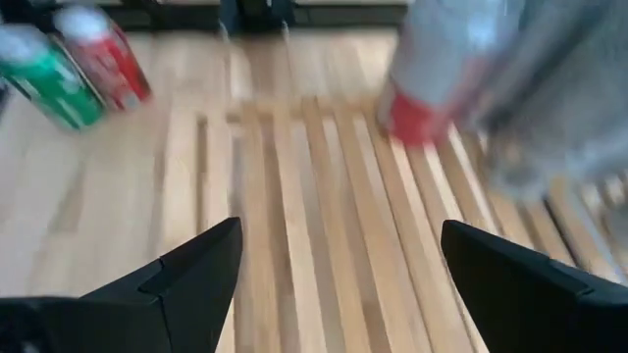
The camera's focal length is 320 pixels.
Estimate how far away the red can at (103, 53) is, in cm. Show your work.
Actual size ≈ 6.4 cm
Endpoints: (81, 69), (125, 39)
Apparent size = √((125 - 81)² + (69 - 39)²) = 53 px
Depth = focal length × actual size / apparent size = 320 × 6.4 / 53 = 38.6 cm
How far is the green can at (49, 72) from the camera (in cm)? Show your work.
Actual size ≈ 6.6 cm
Endpoints: (28, 97), (64, 56)
Apparent size = √((64 - 28)² + (97 - 56)²) = 55 px
Depth = focal length × actual size / apparent size = 320 × 6.6 / 55 = 38.4 cm
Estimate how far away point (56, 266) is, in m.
0.36
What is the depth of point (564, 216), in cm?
24.9
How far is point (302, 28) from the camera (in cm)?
58.7
